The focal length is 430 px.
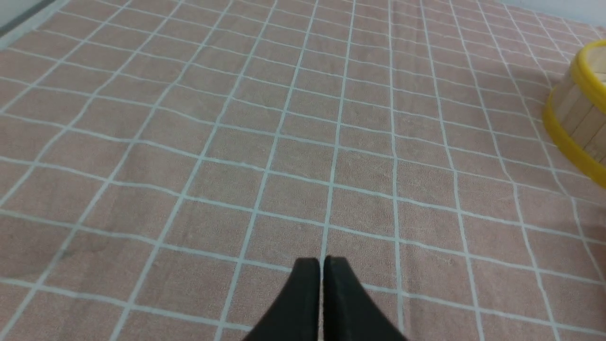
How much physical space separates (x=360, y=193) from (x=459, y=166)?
0.099m

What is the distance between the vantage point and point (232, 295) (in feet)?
0.764

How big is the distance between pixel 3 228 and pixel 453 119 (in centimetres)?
35.8

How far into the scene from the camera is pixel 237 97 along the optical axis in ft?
1.201

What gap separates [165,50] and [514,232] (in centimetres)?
33.3

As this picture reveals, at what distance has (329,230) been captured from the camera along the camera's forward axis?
27.8cm

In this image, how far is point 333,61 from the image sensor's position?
44.1 centimetres

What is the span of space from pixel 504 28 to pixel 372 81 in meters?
0.296

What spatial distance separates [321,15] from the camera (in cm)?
51.8

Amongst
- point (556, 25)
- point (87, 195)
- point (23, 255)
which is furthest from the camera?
point (556, 25)

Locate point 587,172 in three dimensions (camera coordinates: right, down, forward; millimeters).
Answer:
(247, -3, 376)

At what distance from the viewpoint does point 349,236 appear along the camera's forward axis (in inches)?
10.93

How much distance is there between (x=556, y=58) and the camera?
1.818 ft

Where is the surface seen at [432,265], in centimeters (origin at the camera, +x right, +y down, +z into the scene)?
(8.1, 5.7, 27.3)

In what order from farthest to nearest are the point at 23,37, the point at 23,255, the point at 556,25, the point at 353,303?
the point at 556,25, the point at 23,37, the point at 23,255, the point at 353,303

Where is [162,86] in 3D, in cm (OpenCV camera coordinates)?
(-11.9, -7.5, 35.8)

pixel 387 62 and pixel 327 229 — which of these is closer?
pixel 327 229

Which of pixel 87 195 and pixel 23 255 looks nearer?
pixel 23 255

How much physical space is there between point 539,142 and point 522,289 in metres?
0.183

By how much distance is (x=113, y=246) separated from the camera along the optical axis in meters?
0.241

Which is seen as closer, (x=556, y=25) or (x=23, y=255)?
(x=23, y=255)

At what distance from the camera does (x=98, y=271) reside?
229 millimetres

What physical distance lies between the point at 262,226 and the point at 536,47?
1.611 ft
